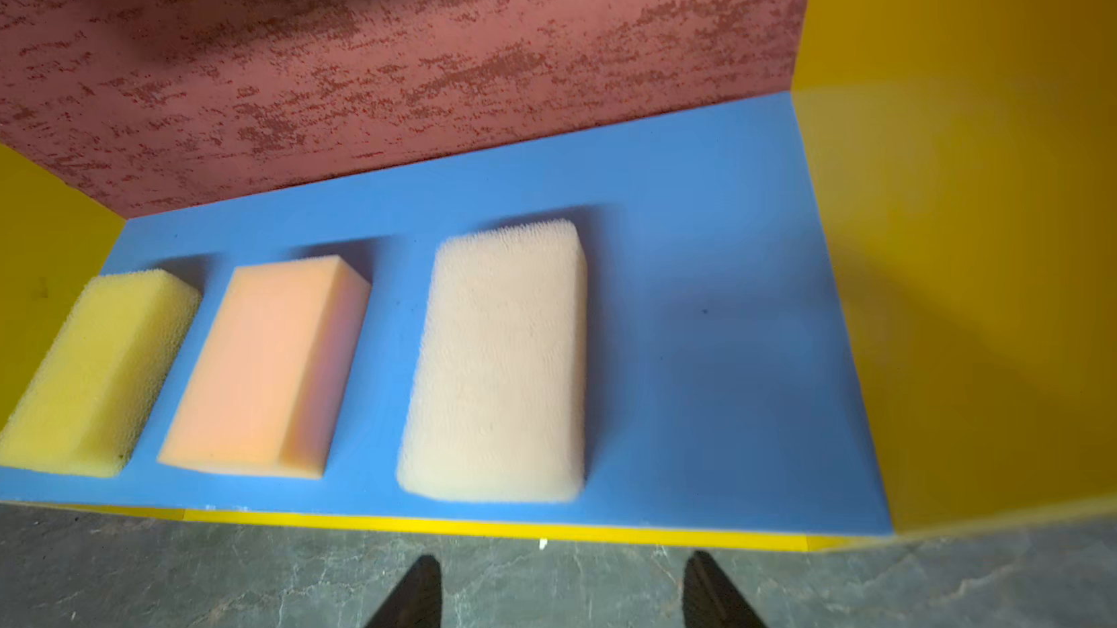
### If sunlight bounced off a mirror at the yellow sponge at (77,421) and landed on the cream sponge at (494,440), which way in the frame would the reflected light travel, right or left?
Right.

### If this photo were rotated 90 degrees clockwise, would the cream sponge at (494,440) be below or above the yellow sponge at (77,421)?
Below.

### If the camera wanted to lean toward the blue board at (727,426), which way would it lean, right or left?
Right.

